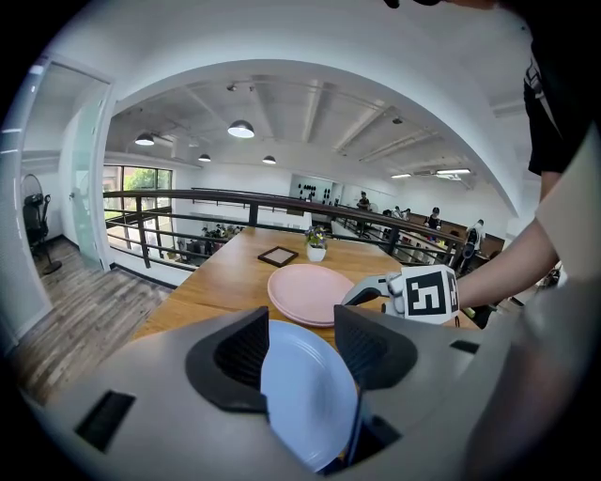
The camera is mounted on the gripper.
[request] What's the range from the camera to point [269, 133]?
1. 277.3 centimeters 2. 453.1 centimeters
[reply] 2. 453.1 centimeters
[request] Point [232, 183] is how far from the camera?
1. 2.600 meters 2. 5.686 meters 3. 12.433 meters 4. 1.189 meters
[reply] 2. 5.686 meters
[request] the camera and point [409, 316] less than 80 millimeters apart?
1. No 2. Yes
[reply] 1. No
